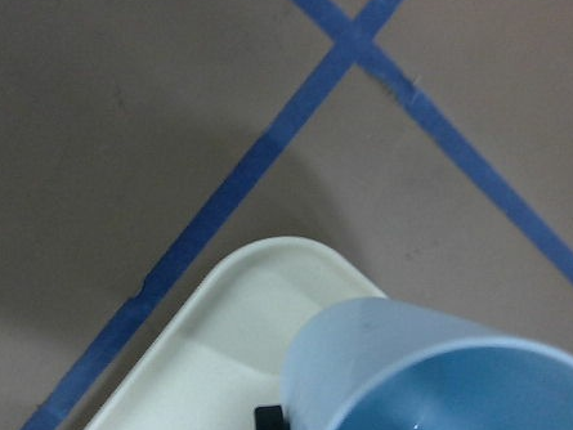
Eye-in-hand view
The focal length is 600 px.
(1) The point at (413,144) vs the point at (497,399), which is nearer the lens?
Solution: The point at (497,399)
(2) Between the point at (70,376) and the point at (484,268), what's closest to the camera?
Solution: The point at (70,376)
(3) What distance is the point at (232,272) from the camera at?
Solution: 0.214 metres
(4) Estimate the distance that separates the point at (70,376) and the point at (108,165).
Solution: 0.076 metres
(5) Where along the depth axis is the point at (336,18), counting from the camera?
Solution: 0.218 metres
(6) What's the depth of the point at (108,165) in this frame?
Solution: 0.200 metres
